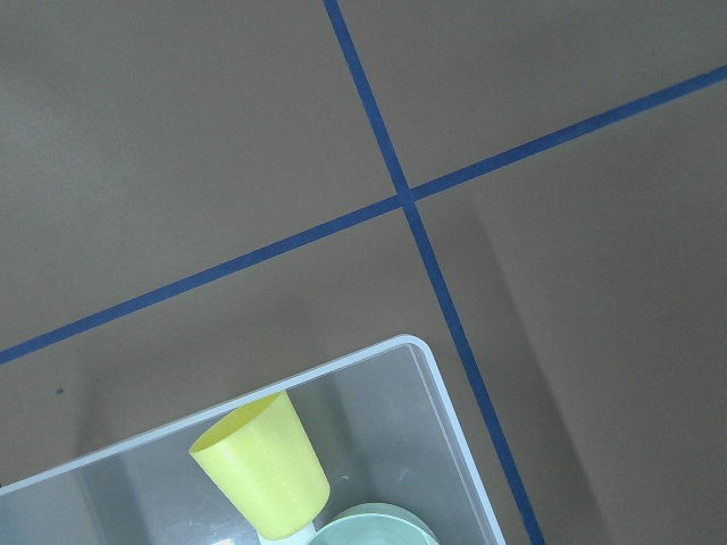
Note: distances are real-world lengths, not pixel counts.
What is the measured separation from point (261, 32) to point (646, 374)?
38.5 cm

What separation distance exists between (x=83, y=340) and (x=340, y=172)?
0.24m

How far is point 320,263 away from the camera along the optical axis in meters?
0.40

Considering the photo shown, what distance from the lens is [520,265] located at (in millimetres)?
390

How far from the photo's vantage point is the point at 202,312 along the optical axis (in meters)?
0.41

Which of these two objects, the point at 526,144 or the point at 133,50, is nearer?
the point at 526,144

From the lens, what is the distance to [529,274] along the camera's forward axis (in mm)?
389

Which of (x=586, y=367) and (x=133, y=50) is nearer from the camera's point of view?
(x=586, y=367)

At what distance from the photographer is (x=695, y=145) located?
0.38 metres

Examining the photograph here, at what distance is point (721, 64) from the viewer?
376 millimetres

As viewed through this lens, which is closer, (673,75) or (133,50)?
(673,75)

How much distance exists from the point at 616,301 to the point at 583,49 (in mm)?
186

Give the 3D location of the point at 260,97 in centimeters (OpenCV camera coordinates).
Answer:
(-8.0, -13.8, 40.8)

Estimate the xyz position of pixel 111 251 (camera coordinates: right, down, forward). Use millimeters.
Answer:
(-201, -19, 420)

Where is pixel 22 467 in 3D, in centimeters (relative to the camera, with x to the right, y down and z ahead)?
(-27.8, 15.6, 42.7)

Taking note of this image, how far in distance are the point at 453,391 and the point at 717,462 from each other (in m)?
0.19

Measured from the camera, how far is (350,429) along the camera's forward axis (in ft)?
1.32

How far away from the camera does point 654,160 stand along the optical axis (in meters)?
0.38

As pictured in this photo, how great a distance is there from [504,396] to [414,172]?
180 mm

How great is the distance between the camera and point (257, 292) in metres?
0.41

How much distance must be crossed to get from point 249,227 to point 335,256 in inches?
2.80
